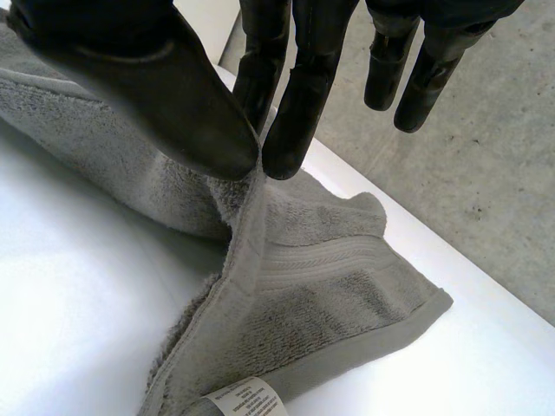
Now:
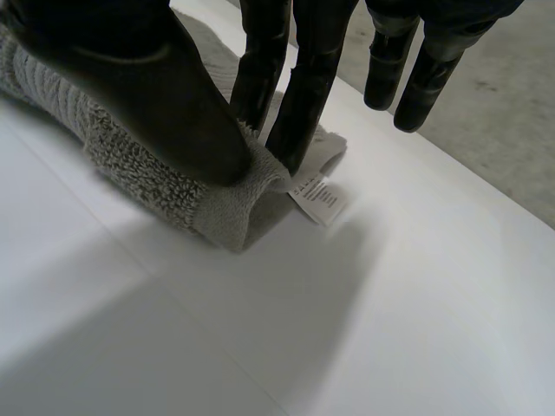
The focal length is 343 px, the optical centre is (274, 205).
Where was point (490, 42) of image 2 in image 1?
out of view
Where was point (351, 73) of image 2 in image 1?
[466, 244]
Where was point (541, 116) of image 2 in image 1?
out of view
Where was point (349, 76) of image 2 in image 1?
[463, 247]
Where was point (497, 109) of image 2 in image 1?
out of view
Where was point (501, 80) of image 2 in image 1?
out of view
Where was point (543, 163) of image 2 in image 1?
out of view
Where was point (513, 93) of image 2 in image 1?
out of view
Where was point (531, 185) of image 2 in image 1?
out of view
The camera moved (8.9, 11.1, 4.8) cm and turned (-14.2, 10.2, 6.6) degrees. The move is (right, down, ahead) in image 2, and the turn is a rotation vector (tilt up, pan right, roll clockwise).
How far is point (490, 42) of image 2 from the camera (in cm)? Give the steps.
Same point in image 1: out of view, so can't triangulate
Depth ≈ 48.4 cm
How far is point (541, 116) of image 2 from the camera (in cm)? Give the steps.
Same point in image 1: out of view, so can't triangulate
Depth ≈ 48.0 cm
